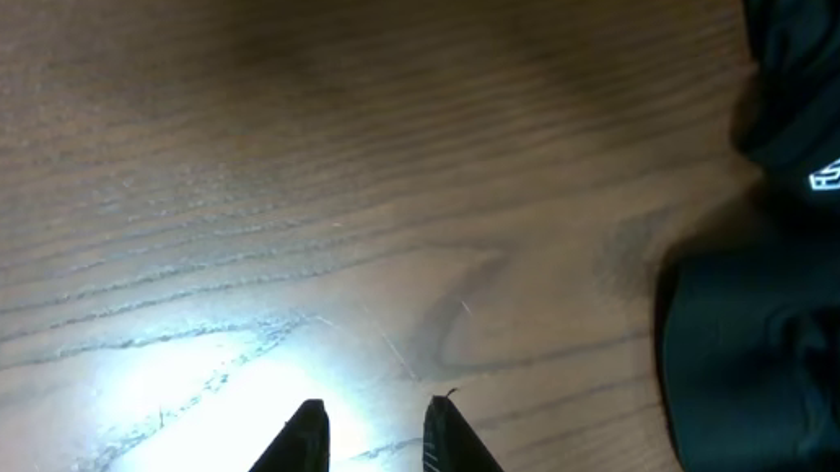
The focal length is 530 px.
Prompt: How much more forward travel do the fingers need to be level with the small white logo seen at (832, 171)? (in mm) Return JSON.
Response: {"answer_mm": 137}

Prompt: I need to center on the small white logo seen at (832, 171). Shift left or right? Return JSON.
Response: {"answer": "right"}

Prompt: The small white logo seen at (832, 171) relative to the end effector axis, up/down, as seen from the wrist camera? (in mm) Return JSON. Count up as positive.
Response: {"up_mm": 10}

